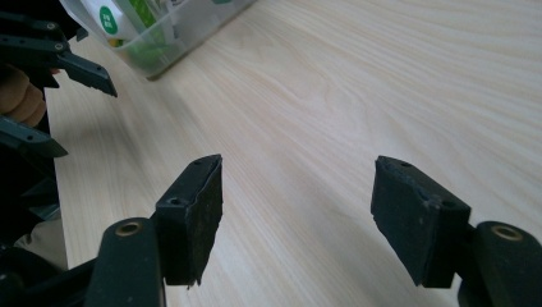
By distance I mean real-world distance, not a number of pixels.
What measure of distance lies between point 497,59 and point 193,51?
11.45 inches

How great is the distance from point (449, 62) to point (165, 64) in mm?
279

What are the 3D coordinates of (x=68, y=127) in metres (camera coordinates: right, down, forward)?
(-0.246, -0.032, 0.336)

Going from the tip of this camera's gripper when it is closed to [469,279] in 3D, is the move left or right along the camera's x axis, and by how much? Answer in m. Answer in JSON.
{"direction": "right", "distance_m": 0.038}

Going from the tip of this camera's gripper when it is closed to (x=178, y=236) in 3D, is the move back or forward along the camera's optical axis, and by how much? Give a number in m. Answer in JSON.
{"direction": "back", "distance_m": 0.044}

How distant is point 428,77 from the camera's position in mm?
202

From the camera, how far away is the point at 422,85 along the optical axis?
20.0 cm

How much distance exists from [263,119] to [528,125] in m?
0.17

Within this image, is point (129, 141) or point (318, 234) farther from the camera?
point (129, 141)

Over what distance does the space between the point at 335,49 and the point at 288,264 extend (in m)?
0.19

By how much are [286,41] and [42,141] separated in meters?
0.22

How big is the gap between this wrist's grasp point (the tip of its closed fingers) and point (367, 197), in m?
0.08

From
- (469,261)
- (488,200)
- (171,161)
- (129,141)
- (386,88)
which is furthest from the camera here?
(129,141)

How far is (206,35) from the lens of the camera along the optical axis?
1.078 ft

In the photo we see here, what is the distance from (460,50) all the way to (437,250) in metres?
0.20

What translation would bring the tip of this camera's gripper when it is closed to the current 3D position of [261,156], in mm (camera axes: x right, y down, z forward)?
(-16, -4, 102)

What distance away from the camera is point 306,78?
0.24 meters

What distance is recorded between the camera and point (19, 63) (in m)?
0.21

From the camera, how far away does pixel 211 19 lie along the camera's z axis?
1.051 ft

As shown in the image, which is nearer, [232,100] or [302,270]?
[302,270]

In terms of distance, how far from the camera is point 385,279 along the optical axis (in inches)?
5.68

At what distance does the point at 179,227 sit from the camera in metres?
0.07

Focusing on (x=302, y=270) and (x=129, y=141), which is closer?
(x=302, y=270)

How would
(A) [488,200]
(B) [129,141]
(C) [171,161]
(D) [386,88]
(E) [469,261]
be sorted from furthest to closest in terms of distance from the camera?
(B) [129,141] → (C) [171,161] → (D) [386,88] → (A) [488,200] → (E) [469,261]

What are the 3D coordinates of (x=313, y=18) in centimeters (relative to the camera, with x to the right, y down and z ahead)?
(4.5, -14.0, 28.7)

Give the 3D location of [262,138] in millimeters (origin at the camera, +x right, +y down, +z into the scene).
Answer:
(-6, -12, 223)

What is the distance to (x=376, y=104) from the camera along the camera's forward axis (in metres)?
0.20
